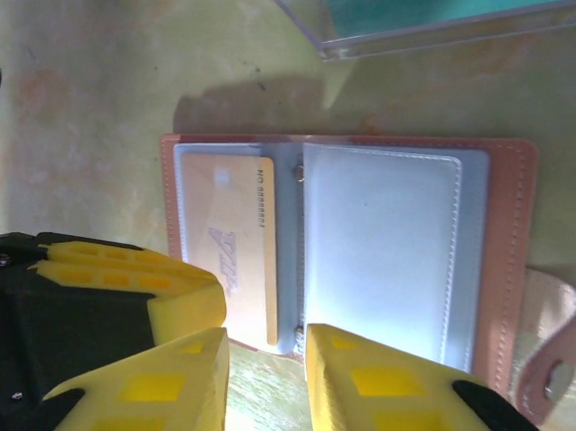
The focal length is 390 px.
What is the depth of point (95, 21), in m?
0.220
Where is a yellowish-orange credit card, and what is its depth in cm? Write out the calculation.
Location: (227, 192)
Opposite edges: (227, 155), (230, 338)
Apparent size = √((230 - 227)² + (338 - 155)²) = 183 px
Real size ≈ 8.9 cm
Depth = focal length × real size / apparent size = 390 × 8.9 / 183 = 19.0 cm
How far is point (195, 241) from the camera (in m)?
0.192
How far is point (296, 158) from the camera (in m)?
0.160
